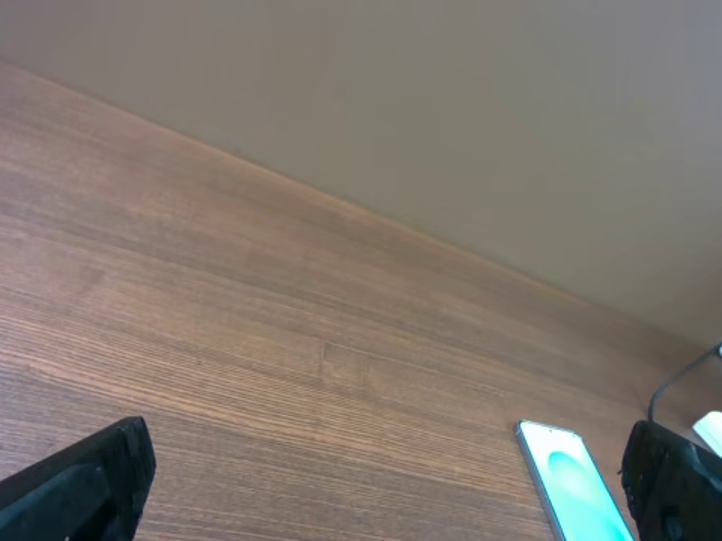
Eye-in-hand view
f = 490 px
Query: Estimate depth: the plain beige wall at <518, 90>.
Result: 55.9 centimetres
Query: Check: the spot at <703, 166> nearer than 100 centimetres to camera?
Result: yes
Query: Check which of the spot at <581, 160> and the spot at <2, 367> is farther from the camera.
Result: the spot at <581, 160>
